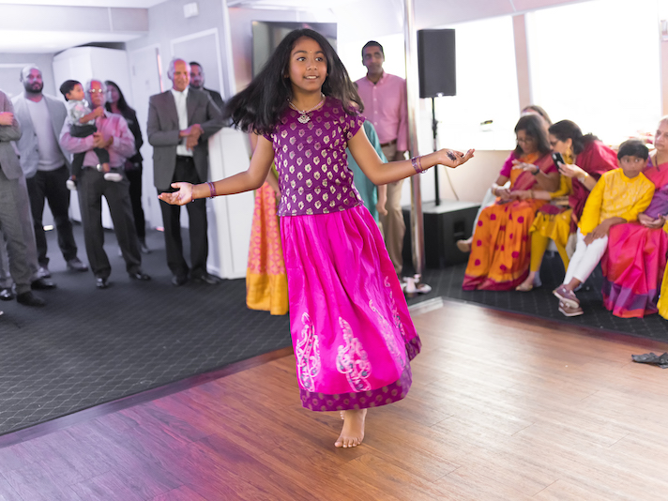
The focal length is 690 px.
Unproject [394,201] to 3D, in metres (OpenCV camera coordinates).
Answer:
(0.43, -0.35, 4.86)

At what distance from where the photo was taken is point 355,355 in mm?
2345

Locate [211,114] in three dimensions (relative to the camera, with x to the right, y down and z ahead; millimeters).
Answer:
(-908, -1006, 5127)

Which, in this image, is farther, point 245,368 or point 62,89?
point 62,89

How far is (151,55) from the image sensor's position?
6.32 meters

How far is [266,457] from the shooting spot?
8.14 ft

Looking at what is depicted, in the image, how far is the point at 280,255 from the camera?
4.25 metres

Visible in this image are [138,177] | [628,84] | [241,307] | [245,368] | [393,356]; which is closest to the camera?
[393,356]

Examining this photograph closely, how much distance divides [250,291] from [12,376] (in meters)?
1.49

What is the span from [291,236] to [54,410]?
55.1 inches

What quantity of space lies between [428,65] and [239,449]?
12.0 feet

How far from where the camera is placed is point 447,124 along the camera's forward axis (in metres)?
6.78

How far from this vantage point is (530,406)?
275 cm

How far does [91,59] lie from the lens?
6.50 meters

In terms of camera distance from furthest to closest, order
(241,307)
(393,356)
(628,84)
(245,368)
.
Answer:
(628,84)
(241,307)
(245,368)
(393,356)

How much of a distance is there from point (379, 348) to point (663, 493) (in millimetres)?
980

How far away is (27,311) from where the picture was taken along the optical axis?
4.69 m

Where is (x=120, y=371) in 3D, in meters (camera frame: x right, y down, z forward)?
(-1.06, 0.61, 3.45)

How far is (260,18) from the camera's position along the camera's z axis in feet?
17.0

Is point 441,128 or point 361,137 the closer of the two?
point 361,137

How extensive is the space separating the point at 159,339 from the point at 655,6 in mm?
4199

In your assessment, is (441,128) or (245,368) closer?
(245,368)

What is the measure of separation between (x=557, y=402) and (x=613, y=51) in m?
3.74
